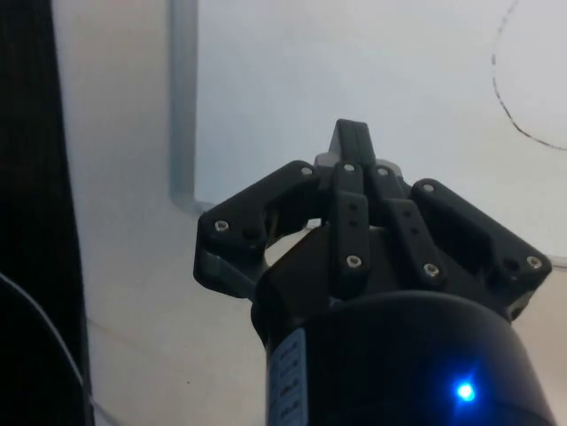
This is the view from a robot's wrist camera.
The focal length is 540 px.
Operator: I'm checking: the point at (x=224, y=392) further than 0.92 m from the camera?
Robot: No
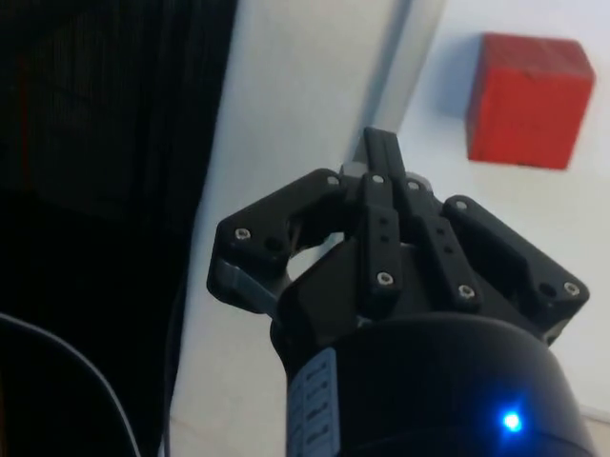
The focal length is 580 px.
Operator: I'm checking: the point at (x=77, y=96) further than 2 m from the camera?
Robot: No
